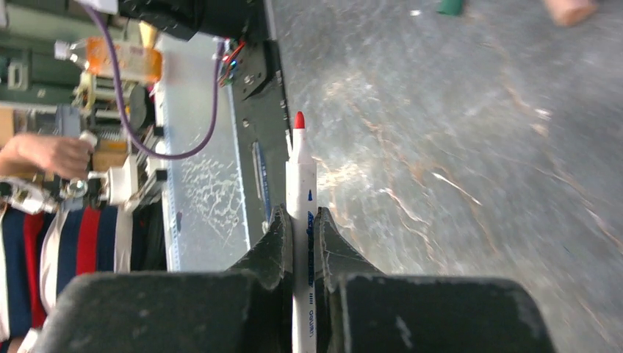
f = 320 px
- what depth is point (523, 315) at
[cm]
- 3.2 centimetres
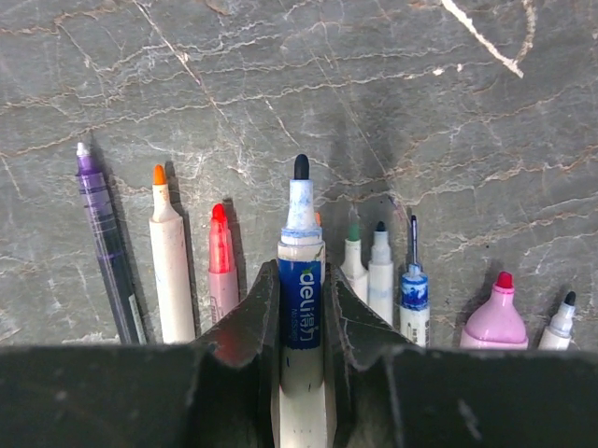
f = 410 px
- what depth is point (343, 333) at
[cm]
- 8.3 centimetres
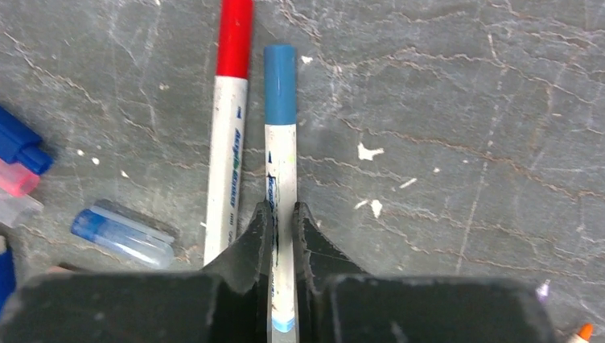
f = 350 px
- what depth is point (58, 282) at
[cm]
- 3.3 centimetres
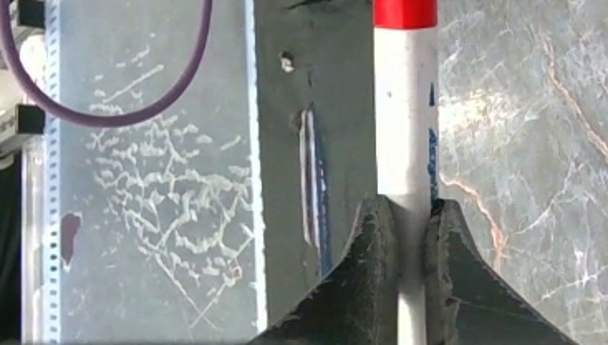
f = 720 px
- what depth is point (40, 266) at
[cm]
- 74.5 centimetres
